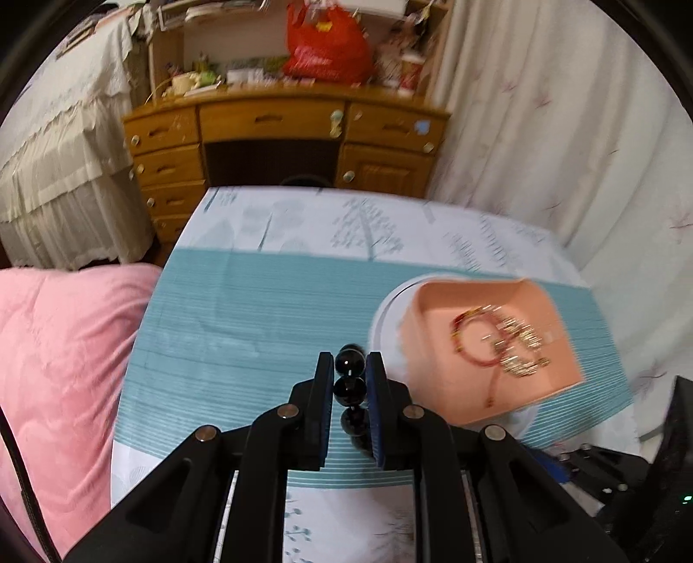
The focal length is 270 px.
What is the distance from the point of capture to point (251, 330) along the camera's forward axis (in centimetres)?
22.8

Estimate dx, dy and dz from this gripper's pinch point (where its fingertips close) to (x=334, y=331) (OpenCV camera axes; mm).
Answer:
(-10, -1, 108)

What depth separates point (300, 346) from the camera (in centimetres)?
22.5

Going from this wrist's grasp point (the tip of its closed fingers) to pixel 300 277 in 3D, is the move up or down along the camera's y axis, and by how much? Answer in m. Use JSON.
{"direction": "up", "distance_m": 0.052}

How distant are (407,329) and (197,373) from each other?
0.184 m

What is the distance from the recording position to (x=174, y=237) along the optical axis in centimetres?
102.5

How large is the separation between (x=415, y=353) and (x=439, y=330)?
60 mm

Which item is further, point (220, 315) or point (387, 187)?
point (387, 187)

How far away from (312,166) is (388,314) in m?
0.994

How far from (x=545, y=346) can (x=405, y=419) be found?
26.3 centimetres

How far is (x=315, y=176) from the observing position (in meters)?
1.116

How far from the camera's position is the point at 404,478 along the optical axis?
0.165 meters

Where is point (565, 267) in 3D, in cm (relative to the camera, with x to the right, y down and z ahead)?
(40.1, -4.7, 36.0)

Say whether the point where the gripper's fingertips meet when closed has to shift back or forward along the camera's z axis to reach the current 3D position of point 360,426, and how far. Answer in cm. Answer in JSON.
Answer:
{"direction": "back", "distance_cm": 2.3}

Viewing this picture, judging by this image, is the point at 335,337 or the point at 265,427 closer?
the point at 265,427

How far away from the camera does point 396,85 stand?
2.779 ft

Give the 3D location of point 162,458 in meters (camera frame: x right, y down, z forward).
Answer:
(-0.146, 0.132, 0.144)

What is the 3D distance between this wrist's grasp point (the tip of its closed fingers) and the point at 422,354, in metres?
0.083

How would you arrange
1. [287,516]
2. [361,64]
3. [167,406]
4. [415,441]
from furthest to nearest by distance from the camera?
[361,64] > [167,406] > [287,516] > [415,441]

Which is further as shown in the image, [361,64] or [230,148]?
[230,148]

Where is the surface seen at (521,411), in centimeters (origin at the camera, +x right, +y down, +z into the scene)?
(17.5, 11.6, 20.3)

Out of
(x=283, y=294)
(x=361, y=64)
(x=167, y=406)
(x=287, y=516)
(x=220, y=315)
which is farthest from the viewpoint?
(x=361, y=64)

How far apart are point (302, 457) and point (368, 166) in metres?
0.941

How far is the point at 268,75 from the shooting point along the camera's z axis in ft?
2.351

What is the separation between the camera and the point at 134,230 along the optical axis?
0.888m

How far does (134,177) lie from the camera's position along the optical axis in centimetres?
78.6

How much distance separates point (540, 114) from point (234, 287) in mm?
710
